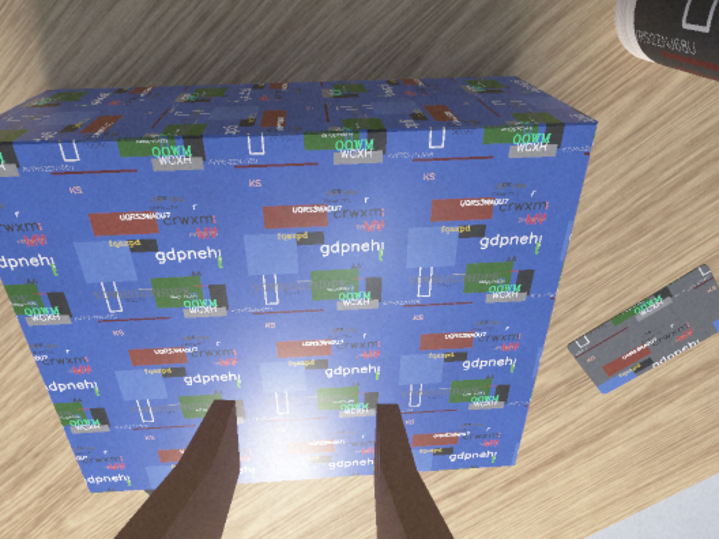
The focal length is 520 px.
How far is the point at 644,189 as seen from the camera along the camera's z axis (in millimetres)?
269

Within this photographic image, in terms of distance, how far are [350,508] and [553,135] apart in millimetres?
307

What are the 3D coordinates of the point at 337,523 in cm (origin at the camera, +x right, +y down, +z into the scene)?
(-1.7, 18.9, 38.4)

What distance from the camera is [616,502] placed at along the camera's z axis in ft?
1.319

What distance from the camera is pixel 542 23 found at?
0.737 feet

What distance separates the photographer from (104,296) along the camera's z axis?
0.181 m

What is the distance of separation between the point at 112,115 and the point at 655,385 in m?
0.343

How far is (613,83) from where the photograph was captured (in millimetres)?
240

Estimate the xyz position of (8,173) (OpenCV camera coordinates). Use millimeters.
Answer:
(-107, -29, 157)

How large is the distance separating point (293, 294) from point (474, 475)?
25.1 centimetres

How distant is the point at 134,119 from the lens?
174 millimetres

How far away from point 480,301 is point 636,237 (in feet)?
0.440

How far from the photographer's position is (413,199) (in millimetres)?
175

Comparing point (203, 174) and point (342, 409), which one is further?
point (342, 409)

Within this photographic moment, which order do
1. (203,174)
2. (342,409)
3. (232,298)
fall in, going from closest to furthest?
(203,174) < (232,298) < (342,409)

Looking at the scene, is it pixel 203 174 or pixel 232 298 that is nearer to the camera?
pixel 203 174

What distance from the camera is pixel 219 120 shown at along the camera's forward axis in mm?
172

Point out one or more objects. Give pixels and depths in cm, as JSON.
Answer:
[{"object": "card", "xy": [652, 330], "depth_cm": 31.6}, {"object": "box", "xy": [282, 264], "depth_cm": 18.2}]
